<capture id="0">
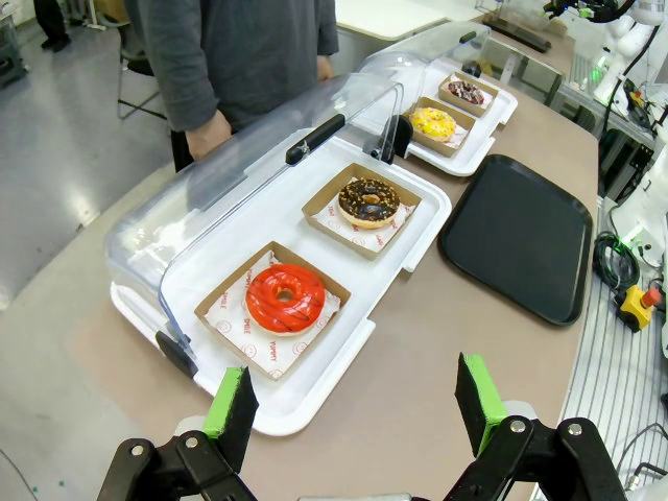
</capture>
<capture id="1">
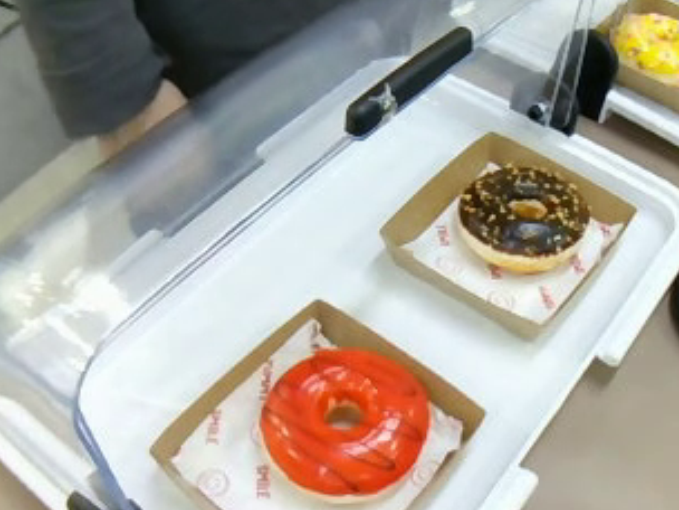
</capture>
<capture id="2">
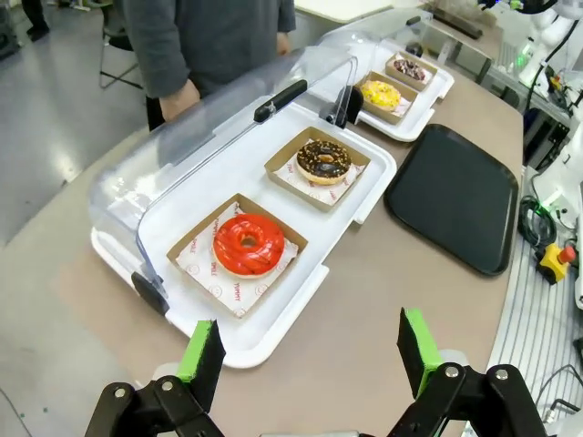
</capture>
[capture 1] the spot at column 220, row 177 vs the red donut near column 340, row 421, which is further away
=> The red donut near column 340, row 421
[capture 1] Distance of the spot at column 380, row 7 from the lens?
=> 44.9 cm
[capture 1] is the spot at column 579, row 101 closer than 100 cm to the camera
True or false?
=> True
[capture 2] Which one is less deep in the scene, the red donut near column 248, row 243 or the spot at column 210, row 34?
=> The red donut near column 248, row 243
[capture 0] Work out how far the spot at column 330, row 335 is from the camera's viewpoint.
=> 44.7 cm
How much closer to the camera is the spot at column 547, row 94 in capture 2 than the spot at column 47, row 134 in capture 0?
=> 56.4 cm
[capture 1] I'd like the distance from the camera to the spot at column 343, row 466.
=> 41.8 cm
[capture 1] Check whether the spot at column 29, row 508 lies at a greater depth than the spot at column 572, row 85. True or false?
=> False
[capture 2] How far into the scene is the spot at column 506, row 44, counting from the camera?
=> 184.7 cm
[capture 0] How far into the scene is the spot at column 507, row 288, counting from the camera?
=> 53.2 cm
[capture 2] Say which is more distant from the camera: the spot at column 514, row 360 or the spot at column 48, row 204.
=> The spot at column 48, row 204
